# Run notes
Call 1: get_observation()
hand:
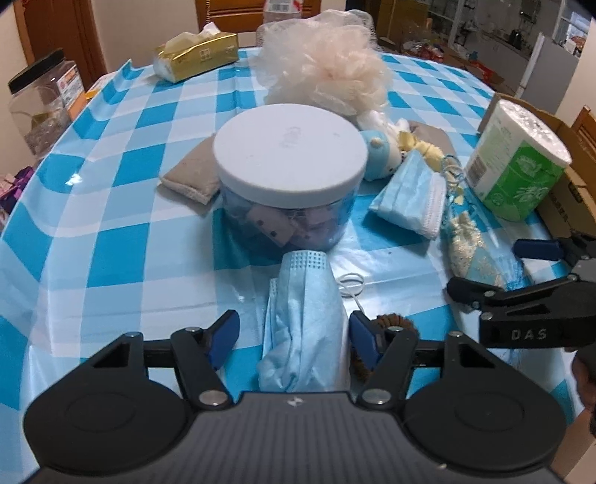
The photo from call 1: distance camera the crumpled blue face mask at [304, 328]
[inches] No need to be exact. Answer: 5
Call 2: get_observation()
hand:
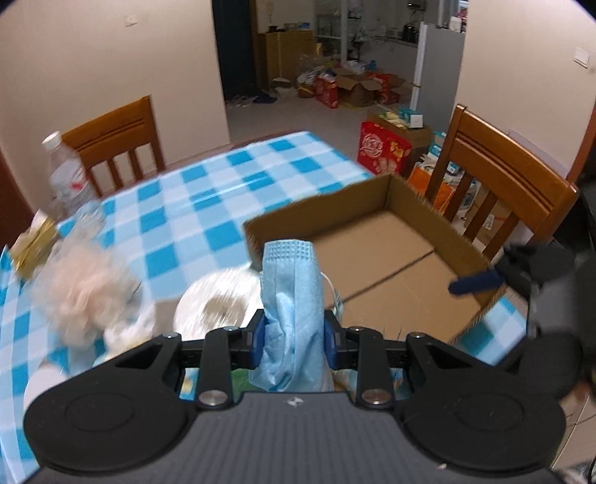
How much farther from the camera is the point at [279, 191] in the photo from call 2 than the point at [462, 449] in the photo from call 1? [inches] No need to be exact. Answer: 19
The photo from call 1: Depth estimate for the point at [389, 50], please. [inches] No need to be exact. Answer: 111
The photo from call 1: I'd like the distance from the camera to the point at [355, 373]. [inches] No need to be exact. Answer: 6
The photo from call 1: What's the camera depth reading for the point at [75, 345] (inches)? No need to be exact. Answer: 6
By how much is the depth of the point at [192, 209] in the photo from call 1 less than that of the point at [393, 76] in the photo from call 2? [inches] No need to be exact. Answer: 109
